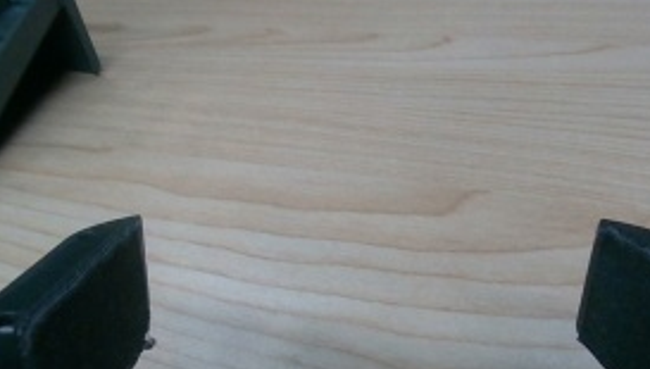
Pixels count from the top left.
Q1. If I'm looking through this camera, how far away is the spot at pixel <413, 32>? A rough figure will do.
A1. The depth is 0.25 m.

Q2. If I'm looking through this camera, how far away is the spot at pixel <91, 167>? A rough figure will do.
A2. The depth is 0.19 m.

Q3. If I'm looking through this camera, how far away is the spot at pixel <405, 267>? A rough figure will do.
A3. The depth is 0.15 m.

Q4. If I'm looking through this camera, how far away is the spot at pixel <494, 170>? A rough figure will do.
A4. The depth is 0.18 m.

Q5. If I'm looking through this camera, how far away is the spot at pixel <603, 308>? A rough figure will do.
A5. The depth is 0.09 m.

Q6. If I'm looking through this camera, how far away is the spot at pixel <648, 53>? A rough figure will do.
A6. The depth is 0.22 m.

